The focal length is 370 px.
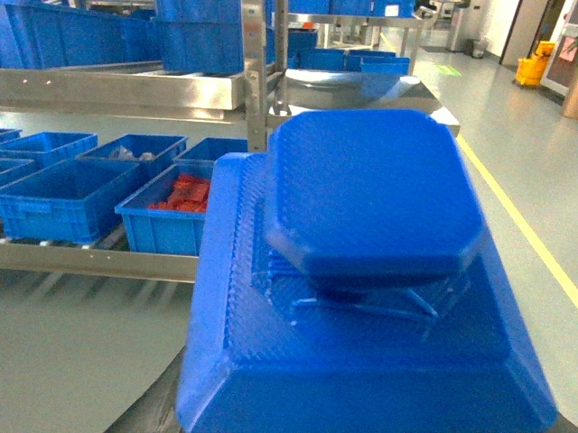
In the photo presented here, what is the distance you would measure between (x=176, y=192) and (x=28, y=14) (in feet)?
2.252

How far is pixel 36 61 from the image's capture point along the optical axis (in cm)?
91.1

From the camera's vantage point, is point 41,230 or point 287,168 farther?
point 41,230

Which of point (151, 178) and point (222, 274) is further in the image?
point (151, 178)

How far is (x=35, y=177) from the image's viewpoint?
133.8cm

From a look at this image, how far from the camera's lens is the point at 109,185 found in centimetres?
128.7

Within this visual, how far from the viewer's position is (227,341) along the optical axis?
0.063m

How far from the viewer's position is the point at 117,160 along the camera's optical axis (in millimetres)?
1498

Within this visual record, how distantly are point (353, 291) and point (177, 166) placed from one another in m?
1.542

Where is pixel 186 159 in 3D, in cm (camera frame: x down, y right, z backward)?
(-27.6, -46.3, -152.7)

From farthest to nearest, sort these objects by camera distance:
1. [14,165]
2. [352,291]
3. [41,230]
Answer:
[14,165] > [41,230] > [352,291]

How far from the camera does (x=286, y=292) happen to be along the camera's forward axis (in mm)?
67

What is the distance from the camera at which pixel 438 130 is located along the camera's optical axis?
0.067m

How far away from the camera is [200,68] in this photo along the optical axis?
1.281 m

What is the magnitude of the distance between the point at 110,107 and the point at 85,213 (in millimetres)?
443

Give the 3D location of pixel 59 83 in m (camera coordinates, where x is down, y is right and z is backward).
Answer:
(-0.336, -0.563, -0.860)

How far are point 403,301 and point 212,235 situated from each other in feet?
0.128

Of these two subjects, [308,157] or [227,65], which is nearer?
[308,157]

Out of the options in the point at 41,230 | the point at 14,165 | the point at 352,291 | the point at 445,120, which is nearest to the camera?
the point at 352,291

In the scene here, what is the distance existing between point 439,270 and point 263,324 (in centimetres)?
3.1

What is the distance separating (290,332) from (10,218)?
146.9 cm

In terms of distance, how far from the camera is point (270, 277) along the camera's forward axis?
6.9 centimetres

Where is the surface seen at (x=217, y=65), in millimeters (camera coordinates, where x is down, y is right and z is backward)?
(-559, -280, -1271)
